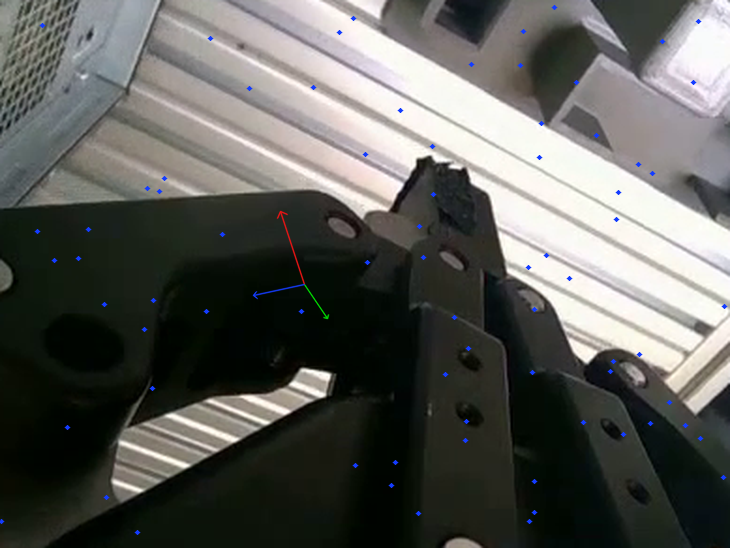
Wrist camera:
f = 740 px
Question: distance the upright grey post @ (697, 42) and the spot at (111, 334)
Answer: 0.170 metres

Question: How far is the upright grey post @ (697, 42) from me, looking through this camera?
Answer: 0.184 metres

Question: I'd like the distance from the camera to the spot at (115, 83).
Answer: 0.344 metres

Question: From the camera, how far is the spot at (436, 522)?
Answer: 0.066 metres

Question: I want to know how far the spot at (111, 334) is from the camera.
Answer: 0.074 metres

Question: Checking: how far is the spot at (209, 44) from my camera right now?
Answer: 0.341 metres

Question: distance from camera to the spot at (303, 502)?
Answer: 0.072 metres

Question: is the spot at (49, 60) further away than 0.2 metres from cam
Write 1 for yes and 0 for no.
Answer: 1

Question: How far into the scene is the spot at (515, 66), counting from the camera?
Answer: 0.332 metres

